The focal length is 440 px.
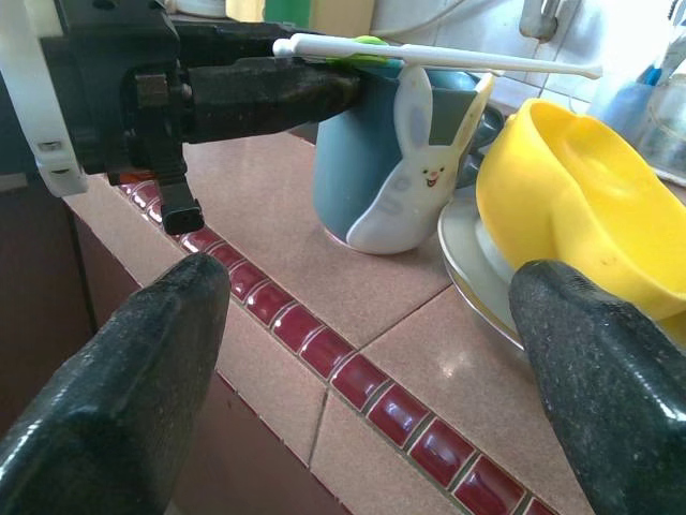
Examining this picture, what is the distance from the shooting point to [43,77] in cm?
11.3

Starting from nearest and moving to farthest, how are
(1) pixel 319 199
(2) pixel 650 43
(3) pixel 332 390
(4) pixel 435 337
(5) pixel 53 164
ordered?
1. (5) pixel 53 164
2. (3) pixel 332 390
3. (4) pixel 435 337
4. (1) pixel 319 199
5. (2) pixel 650 43

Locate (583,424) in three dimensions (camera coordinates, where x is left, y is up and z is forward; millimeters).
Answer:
(-39, -28, 70)

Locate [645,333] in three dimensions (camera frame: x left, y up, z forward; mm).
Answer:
(-44, -12, 63)

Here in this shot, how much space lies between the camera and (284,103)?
0.15 metres

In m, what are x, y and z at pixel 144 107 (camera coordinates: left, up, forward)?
(0.059, 0.043, 0.128)

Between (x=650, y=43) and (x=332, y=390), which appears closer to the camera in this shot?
(x=332, y=390)

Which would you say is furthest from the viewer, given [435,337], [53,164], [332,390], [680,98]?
[680,98]

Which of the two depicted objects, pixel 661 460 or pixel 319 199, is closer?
pixel 661 460

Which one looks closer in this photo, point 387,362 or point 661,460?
point 661,460

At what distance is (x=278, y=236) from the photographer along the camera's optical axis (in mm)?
242

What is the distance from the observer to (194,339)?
76 mm

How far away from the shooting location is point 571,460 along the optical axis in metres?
0.07

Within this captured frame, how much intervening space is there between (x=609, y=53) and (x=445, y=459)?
57.8cm

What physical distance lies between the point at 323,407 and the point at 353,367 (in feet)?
0.07

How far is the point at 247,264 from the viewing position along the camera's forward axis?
0.22 metres

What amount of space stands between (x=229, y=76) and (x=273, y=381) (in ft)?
0.44

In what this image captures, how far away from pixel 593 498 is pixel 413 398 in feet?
0.33

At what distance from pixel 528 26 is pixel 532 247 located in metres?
0.48

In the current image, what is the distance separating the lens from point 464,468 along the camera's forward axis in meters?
0.15

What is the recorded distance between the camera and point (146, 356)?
6.1 centimetres

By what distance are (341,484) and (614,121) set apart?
1.669 feet

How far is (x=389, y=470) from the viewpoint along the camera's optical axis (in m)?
0.16
